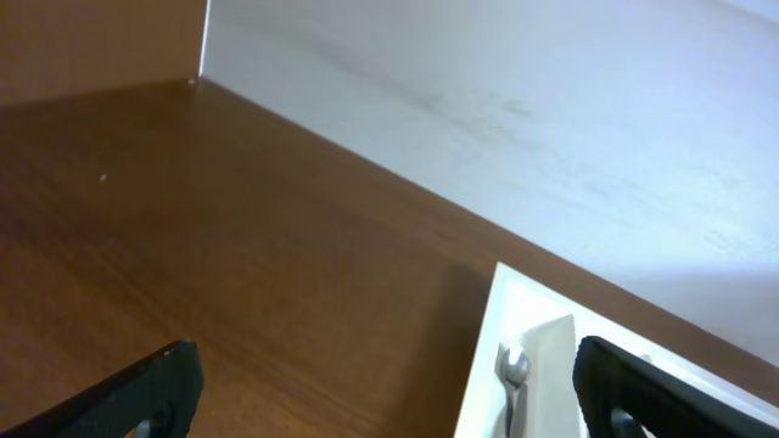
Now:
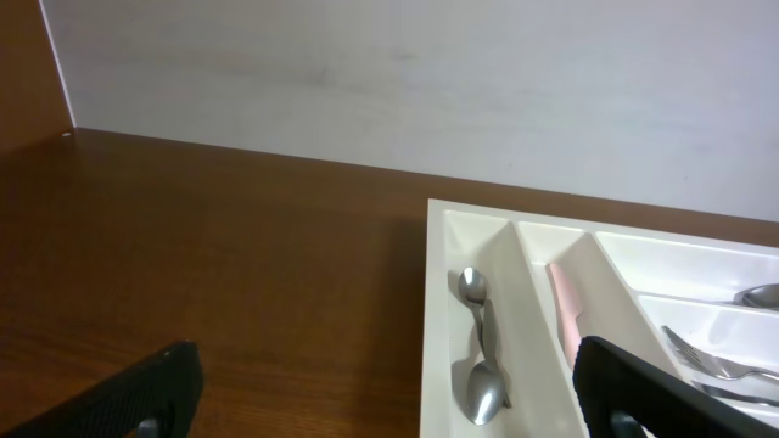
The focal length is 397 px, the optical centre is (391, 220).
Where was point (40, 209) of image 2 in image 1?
[156, 150]
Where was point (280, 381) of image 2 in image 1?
[315, 396]
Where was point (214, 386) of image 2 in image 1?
[258, 379]
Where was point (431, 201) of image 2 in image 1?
[500, 265]
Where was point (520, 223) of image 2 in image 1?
[581, 319]
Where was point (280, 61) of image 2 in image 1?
[400, 77]
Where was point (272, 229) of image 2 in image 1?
[343, 236]
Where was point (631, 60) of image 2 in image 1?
[754, 189]
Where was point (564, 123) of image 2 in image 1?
[656, 226]
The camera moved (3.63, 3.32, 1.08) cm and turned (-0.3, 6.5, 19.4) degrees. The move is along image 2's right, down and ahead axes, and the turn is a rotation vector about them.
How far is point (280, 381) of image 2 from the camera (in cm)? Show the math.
Match in image 1: (315, 396)
Lens distortion: small
With the camera's turn undone = (315, 396) rotated by (0.3, -6.5, -19.4) degrees = (333, 420)
Disparity in x = 333 − 280 = 53 px
Pixels from centre = 333 − 391 = -58 px
Depth = (focal length × move right − pixels from centre × move ahead) / disparity = (397 × 3.63 − (-58) × 1.08) / 53 = (1441.11 − (-62.64)) / 53 = 1503.75 / 53 = 28.4 cm
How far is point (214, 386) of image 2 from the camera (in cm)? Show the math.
Match in image 1: (258, 379)
Lens distortion: small
With the camera's turn undone = (258, 379) rotated by (0.3, -6.5, -19.4) degrees = (271, 427)
Disparity in x = 271 − 214 = 57 px
Pixels from centre = 271 − 391 = -120 px
Depth = (focal length × move right − pixels from centre × move ahead) / disparity = (397 × 3.63 − (-120) × 1.08) / 57 = (1441.11 − (-129.6)) / 57 = 1570.71 / 57 = 27.6 cm
